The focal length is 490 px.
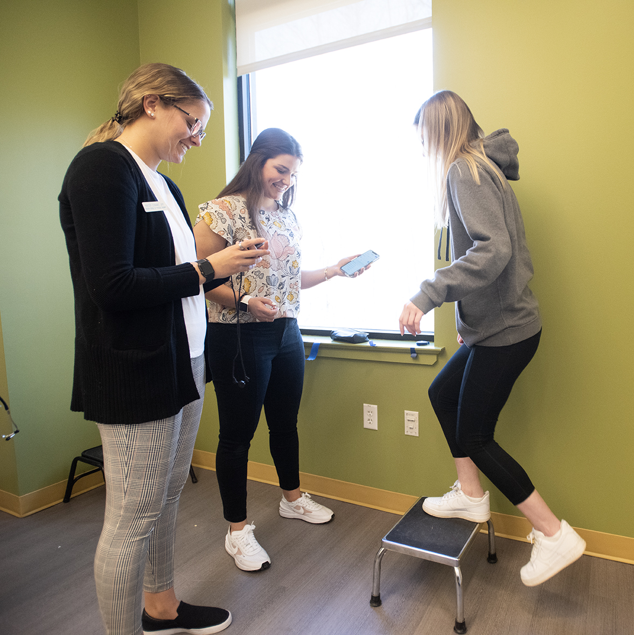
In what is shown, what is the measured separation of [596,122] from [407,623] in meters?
1.74

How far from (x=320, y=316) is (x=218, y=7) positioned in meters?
1.62

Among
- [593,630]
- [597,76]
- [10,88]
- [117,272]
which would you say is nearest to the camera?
[117,272]

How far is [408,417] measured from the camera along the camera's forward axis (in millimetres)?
2121

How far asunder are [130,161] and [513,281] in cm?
108

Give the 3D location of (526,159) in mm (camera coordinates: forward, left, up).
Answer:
(1820, -772, 581)

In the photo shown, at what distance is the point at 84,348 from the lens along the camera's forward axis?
1.05 m

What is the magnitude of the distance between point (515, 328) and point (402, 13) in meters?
1.46

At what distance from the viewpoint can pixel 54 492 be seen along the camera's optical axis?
237 centimetres

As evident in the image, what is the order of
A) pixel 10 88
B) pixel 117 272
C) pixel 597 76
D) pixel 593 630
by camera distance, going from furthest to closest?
pixel 10 88
pixel 597 76
pixel 593 630
pixel 117 272

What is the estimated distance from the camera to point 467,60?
1.88 metres

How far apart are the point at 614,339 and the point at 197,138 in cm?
152

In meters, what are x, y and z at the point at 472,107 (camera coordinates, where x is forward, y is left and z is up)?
(1.88, -0.59, 0.80)

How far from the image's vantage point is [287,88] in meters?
2.49

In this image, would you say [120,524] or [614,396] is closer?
[120,524]

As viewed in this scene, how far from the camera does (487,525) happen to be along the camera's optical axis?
5.96 ft

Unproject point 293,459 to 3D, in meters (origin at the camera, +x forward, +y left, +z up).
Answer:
(2.05, 0.10, -0.59)

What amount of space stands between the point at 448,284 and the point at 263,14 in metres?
1.87

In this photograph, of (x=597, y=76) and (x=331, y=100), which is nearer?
(x=597, y=76)

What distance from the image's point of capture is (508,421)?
1920 millimetres

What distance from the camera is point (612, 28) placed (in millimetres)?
1652

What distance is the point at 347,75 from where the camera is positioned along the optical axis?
7.61 feet

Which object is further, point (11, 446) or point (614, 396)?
point (11, 446)
